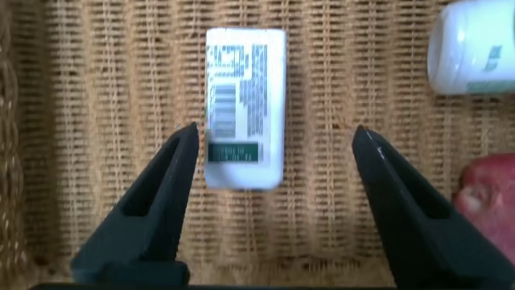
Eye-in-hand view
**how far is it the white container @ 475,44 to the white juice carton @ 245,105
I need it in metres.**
0.121 m

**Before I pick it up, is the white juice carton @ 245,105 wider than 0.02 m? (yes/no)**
yes

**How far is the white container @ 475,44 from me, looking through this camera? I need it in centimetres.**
13.1 cm

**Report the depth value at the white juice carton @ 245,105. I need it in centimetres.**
13.2 cm

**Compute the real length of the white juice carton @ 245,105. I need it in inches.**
3.2 in

